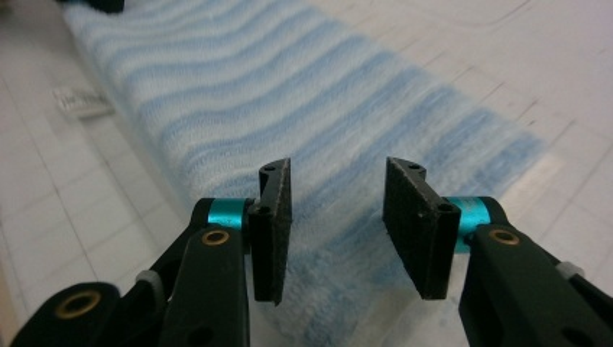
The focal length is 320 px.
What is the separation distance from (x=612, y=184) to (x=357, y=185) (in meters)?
0.111

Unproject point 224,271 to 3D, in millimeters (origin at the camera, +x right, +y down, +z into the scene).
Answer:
(-14, 17, 55)

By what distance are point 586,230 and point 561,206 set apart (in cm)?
1.2

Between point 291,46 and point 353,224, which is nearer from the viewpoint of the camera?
point 353,224

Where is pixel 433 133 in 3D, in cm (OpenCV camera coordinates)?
(6.2, -1.9, 15.4)

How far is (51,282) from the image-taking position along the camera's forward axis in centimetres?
11.8

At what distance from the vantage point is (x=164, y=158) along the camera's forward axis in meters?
0.141

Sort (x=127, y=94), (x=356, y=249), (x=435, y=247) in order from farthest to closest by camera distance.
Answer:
(x=127, y=94)
(x=356, y=249)
(x=435, y=247)

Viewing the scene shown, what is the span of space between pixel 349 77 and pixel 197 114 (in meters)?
0.084

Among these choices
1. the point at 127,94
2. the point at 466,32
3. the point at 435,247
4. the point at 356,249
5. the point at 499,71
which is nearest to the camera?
the point at 435,247

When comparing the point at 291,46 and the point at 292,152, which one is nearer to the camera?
the point at 292,152

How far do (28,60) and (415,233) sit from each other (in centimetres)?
25.2

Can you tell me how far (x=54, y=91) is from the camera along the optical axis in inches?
6.74

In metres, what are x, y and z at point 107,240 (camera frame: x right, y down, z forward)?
(-0.081, 0.028, 0.127)

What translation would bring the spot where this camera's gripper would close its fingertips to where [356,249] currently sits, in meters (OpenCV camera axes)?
(0.009, 0.020, -0.001)

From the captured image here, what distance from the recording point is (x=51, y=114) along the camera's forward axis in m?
0.170

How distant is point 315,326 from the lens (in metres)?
0.095

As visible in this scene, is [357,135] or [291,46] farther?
[291,46]

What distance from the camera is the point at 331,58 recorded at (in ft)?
0.600

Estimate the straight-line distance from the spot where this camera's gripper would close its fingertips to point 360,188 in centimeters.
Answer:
2.8

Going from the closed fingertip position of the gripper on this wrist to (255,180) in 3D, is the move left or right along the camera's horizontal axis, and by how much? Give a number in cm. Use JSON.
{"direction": "left", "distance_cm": 2.6}

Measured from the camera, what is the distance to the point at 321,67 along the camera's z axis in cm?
18.0

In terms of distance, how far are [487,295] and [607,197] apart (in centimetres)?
11.6

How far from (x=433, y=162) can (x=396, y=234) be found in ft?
0.206

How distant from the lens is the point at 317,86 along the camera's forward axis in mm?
172

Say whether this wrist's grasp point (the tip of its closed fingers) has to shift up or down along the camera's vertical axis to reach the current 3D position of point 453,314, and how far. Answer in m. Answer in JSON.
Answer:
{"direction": "down", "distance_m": 0.042}

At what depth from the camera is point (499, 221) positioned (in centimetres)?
7.7
